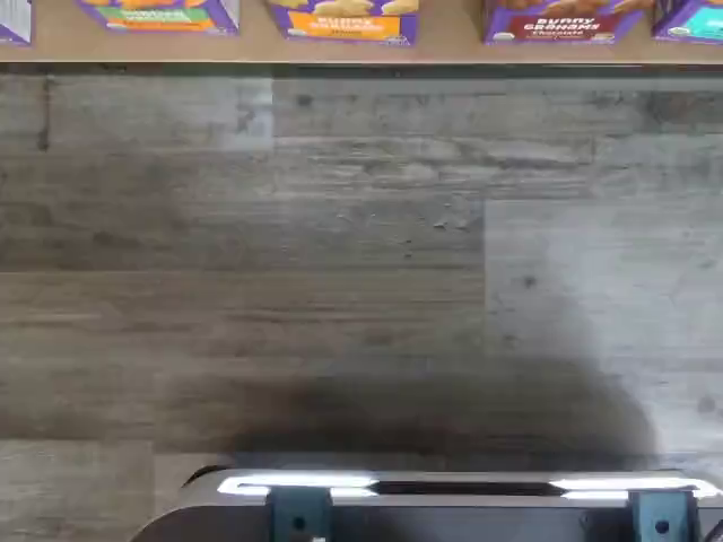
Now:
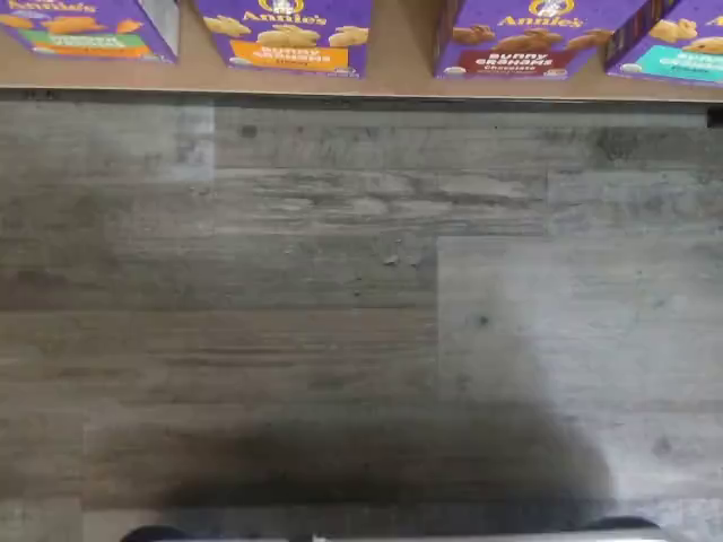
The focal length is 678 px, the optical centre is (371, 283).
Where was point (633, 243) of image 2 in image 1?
[680, 205]
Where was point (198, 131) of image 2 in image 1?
[257, 101]
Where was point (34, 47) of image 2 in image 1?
[108, 23]
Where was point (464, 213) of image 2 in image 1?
[512, 177]
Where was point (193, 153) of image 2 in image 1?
[253, 122]
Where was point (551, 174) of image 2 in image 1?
[599, 138]
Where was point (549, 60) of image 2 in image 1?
[596, 24]
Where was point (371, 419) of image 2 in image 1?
[420, 374]
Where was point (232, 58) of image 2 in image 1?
[290, 29]
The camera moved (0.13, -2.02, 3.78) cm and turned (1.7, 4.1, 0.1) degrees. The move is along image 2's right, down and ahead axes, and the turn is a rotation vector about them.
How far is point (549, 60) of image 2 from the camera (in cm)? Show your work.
In image 1: (596, 24)
Lens distortion: small
With the camera's turn undone = (596, 24) rotated by (-1.7, -4.1, -0.1) degrees = (541, 52)
Parallax in x = 541 - 549 = -8 px, too small to triangulate
Depth by eye ≈ 63.9 cm
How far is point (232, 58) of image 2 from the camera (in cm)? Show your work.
In image 1: (290, 29)
Lens distortion: small
With the camera's turn undone = (290, 29) rotated by (-1.7, -4.1, -0.1) degrees = (241, 49)
Parallax in x = 241 - 232 = 9 px, too small to triangulate
Depth by eye ≈ 65.0 cm
